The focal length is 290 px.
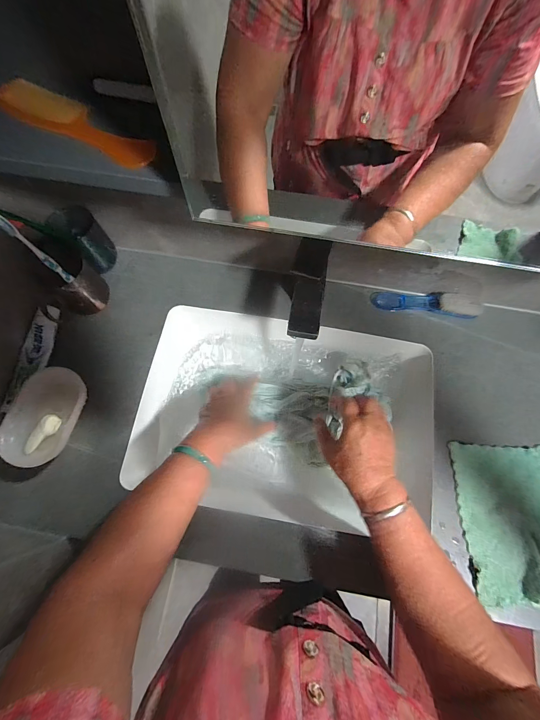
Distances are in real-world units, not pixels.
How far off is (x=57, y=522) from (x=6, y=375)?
0.901 ft

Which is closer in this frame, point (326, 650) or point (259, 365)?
point (326, 650)

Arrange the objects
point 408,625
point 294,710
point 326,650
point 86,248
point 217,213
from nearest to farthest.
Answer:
point 294,710 → point 326,650 → point 408,625 → point 86,248 → point 217,213

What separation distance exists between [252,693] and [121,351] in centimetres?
49.6

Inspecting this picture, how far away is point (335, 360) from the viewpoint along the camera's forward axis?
0.611m

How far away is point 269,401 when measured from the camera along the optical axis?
57.1 centimetres

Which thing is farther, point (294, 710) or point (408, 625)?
point (408, 625)

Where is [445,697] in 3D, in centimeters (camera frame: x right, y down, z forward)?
(17.6, 33.9, 29.2)

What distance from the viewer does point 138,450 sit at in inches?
19.78

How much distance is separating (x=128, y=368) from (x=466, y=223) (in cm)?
74.2

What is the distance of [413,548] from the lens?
33.7 centimetres

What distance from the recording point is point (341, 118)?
515mm

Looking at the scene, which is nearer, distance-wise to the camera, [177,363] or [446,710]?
[446,710]

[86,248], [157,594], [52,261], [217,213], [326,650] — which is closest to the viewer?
[326,650]

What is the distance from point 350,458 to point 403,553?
115 mm

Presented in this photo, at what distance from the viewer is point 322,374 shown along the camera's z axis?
0.621 metres

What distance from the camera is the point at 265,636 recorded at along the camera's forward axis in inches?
11.63

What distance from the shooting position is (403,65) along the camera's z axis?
44.2 cm

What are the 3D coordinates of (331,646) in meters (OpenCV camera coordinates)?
(0.058, 0.271, 0.275)

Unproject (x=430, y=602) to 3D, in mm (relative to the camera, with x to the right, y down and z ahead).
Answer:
(172, 260, 313)

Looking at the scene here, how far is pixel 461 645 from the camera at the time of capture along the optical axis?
28.9 centimetres

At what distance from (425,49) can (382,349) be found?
44.6cm

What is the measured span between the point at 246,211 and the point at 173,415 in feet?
1.359
